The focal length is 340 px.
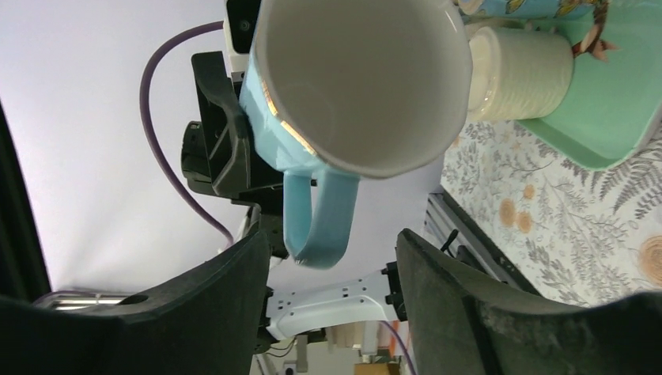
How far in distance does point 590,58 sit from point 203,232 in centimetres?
76.6

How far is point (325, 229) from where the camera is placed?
12.2 cm

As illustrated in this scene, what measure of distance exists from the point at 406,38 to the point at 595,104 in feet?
0.965

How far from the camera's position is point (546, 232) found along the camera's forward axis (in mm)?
387

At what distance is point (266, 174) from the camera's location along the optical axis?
22.7 cm

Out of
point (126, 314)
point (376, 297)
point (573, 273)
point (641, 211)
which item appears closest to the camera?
point (126, 314)

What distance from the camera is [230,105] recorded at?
0.173 meters

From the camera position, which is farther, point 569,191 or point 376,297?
point 376,297

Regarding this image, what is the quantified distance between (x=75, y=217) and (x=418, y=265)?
91.8 centimetres

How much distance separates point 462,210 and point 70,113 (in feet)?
2.651

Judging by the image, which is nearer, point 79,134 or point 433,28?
point 433,28

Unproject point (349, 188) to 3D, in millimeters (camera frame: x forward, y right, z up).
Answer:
(119, 7, 0)

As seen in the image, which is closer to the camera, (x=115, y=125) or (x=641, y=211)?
(x=641, y=211)

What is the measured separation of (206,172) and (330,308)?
28.4cm

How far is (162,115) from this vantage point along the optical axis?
2.330 feet

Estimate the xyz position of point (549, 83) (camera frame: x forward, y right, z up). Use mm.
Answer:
(347, 224, 107)

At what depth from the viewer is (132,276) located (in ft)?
2.758

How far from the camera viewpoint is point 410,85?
5.11 inches

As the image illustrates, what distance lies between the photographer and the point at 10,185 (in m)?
1.361

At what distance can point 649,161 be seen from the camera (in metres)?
0.267

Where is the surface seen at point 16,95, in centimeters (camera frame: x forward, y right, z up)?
(69.0, -63.3, 18.5)

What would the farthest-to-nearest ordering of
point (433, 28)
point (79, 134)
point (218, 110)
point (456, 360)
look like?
1. point (79, 134)
2. point (218, 110)
3. point (433, 28)
4. point (456, 360)

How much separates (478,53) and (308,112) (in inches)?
13.03
